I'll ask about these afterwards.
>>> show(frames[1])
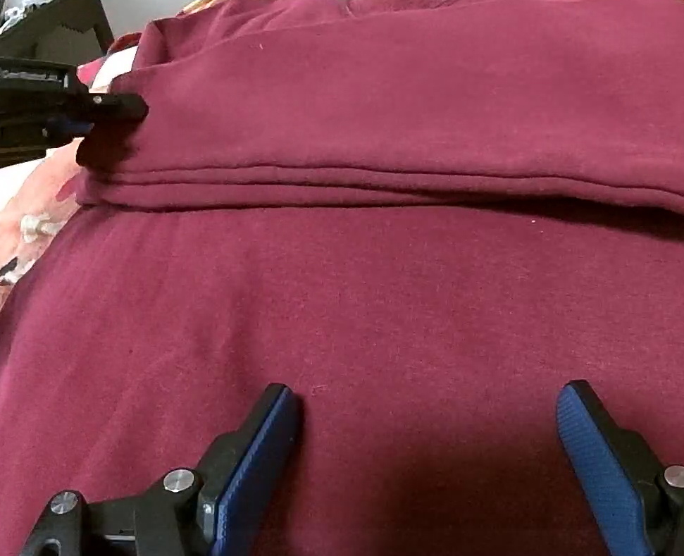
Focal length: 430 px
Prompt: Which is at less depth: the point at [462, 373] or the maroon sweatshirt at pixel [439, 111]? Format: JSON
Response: {"result": "point at [462, 373]"}

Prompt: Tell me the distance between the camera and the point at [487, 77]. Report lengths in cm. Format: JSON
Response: {"result_cm": 15.3}

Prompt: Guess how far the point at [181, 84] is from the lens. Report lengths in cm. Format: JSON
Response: {"result_cm": 21.5}

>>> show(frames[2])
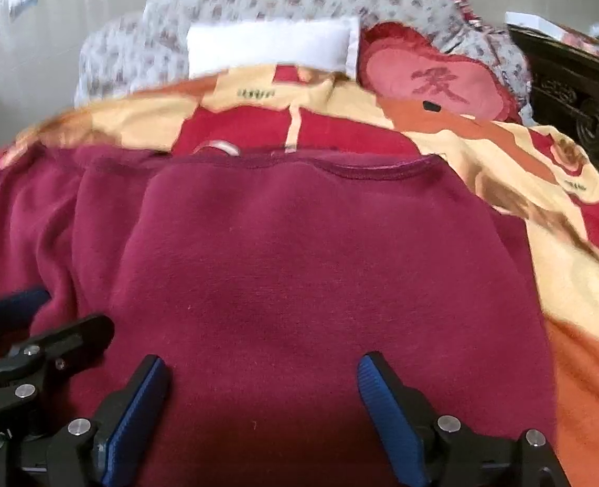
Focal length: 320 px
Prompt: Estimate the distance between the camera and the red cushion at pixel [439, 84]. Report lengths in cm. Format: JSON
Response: {"result_cm": 60.8}

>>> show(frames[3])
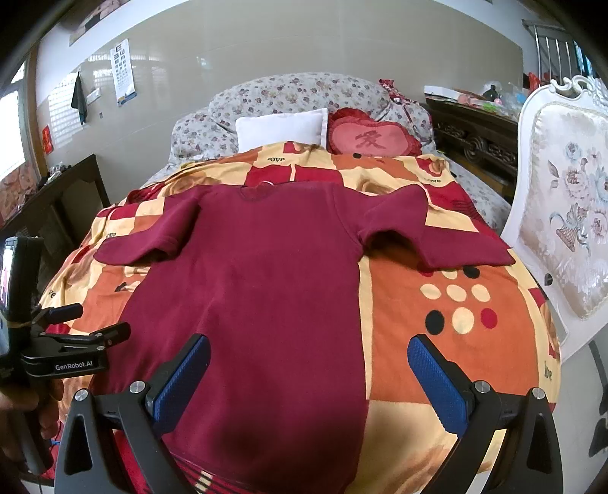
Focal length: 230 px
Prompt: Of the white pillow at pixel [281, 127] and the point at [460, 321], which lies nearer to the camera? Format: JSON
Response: {"result": "point at [460, 321]"}

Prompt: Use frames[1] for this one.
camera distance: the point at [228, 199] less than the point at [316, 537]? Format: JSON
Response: {"result": false}

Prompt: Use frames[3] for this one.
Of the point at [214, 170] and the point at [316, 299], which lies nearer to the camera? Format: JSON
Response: {"result": "point at [316, 299]"}

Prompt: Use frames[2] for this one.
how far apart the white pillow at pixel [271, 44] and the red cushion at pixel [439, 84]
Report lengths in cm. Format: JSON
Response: {"result_cm": 37.9}

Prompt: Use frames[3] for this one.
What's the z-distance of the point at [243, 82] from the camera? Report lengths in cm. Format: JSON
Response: {"result_cm": 98.6}

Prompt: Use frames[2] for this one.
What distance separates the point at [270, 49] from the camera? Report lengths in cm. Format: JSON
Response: {"result_cm": 63.4}

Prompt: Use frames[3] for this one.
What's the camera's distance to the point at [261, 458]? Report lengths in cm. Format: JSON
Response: {"result_cm": 14.9}

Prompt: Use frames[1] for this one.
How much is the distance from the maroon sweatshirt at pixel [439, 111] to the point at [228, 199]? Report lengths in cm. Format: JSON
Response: {"result_cm": 9.6}

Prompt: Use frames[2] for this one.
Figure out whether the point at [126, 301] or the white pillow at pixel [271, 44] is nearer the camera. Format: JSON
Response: {"result": "point at [126, 301]"}

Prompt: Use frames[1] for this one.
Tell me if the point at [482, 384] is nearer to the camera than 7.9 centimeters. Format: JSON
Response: {"result": false}

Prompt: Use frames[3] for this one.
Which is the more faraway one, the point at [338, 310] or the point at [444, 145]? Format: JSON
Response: {"result": "point at [444, 145]"}

